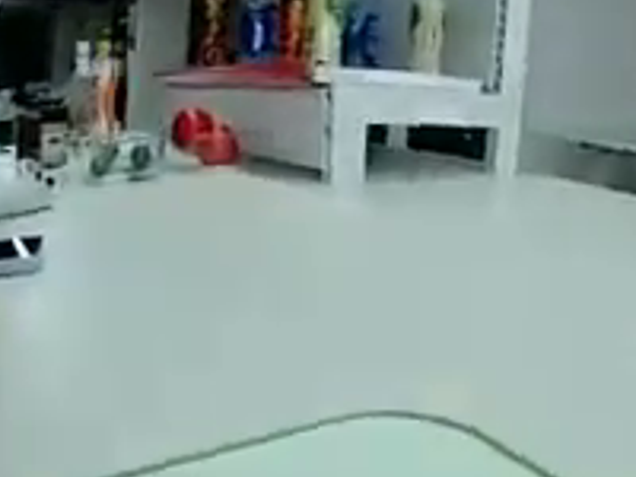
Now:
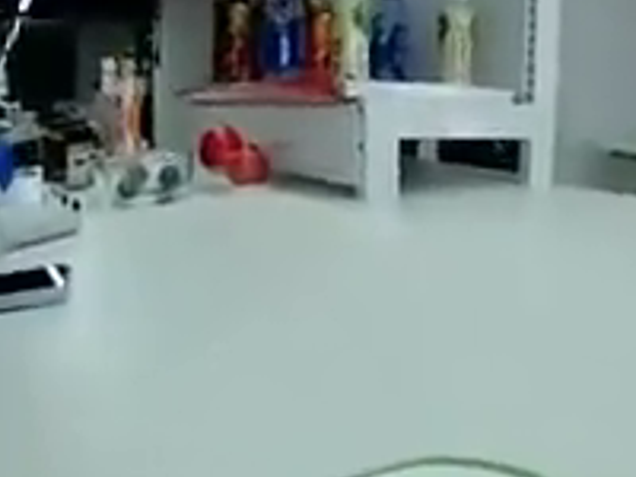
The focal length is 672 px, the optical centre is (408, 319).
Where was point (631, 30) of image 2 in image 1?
[604, 25]
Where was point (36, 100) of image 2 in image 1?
[10, 81]
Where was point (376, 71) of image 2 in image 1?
[348, 58]
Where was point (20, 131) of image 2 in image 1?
out of view
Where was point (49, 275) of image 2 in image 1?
[16, 246]
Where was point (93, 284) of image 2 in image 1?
[66, 255]
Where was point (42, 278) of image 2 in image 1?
[12, 249]
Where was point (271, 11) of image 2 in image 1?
out of view
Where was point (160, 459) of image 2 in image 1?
[125, 410]
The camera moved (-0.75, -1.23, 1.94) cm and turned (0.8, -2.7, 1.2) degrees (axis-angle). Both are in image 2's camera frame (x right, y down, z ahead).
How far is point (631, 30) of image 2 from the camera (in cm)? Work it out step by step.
Match in image 1: (604, 25)
Lens distortion: too large to triangulate
Depth ≈ 273.2 cm
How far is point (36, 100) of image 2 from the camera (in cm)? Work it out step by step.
Match in image 1: (10, 81)
Lens distortion: too large to triangulate
Depth ≈ 517.9 cm
